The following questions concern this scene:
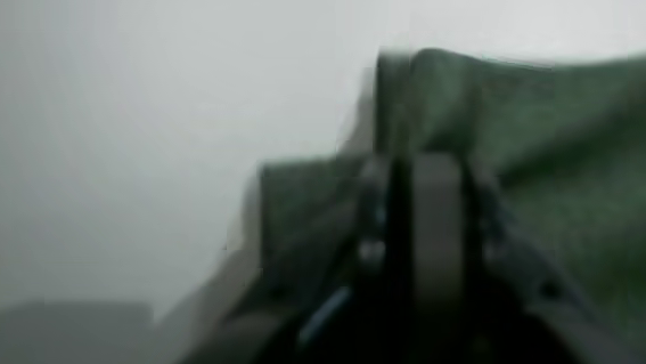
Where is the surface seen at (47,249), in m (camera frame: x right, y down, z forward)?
(-0.076, 0.019, 0.186)

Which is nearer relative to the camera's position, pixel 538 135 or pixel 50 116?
pixel 538 135

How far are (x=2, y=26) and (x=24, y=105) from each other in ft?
0.074

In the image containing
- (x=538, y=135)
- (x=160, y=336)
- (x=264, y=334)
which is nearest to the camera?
(x=264, y=334)

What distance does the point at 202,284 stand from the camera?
180 mm

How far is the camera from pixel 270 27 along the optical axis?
18.3 cm

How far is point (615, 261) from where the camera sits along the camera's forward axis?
138mm

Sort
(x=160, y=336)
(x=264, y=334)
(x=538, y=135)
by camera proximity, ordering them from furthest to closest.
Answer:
(x=160, y=336)
(x=538, y=135)
(x=264, y=334)

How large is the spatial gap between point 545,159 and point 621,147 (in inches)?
0.80

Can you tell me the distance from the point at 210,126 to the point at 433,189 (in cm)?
9.3

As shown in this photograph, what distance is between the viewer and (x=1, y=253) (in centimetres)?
18.7

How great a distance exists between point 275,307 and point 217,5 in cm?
12.2

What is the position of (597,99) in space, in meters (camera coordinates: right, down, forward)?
(0.066, -0.020, 0.142)

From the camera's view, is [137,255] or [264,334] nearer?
[264,334]

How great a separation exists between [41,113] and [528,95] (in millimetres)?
134

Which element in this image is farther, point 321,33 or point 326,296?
point 321,33

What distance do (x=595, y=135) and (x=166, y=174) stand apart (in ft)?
0.381

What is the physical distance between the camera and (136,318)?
18.2 cm

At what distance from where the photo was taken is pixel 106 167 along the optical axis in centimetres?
18.6

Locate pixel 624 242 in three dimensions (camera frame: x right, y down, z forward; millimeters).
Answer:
(72, 14, 137)

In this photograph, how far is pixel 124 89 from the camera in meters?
0.186

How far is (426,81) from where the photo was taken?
14.3 cm

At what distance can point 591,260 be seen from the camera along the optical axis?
0.452 ft
